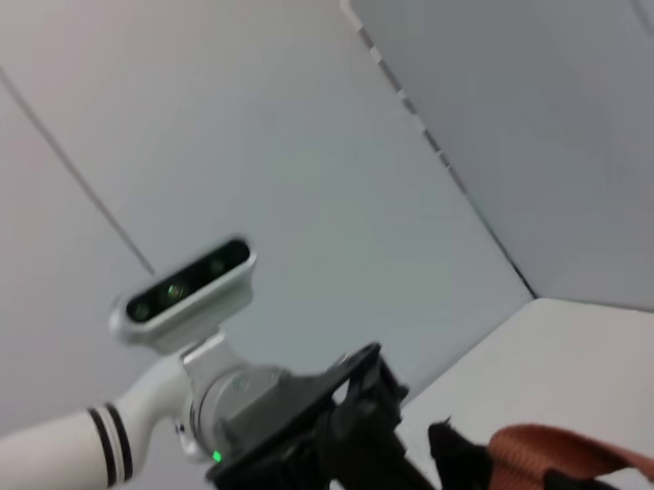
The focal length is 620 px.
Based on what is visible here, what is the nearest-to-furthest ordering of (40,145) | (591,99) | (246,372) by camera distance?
1. (246,372)
2. (591,99)
3. (40,145)

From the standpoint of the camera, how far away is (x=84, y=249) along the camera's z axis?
0.778 meters

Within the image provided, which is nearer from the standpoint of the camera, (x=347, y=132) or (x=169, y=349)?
(x=169, y=349)

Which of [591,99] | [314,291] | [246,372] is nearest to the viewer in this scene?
[246,372]

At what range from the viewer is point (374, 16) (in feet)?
2.654

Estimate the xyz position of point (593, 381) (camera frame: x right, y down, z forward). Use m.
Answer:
(0.266, 0.139, 0.641)

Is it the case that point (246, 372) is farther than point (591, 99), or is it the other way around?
point (591, 99)

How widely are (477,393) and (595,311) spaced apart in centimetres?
17.4

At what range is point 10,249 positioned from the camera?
0.758 meters

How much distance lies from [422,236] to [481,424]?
0.286m

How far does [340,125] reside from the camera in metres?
0.850

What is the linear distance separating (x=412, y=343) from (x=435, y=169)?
0.251 m

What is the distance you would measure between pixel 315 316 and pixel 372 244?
0.129m

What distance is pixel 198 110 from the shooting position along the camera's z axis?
2.641 feet

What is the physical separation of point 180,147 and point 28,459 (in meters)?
0.486

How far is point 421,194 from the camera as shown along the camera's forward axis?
88.2cm

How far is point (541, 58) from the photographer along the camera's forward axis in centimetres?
59.8

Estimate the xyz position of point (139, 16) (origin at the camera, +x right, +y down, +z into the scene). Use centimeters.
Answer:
(-24.4, -28.9, 78.5)

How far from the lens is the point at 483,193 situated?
855 mm

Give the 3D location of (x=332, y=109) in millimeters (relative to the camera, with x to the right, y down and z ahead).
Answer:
(-2, -187, 846)

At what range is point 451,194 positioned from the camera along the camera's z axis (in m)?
0.892

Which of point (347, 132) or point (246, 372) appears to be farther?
point (347, 132)

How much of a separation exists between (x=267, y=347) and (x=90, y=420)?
43.1 centimetres
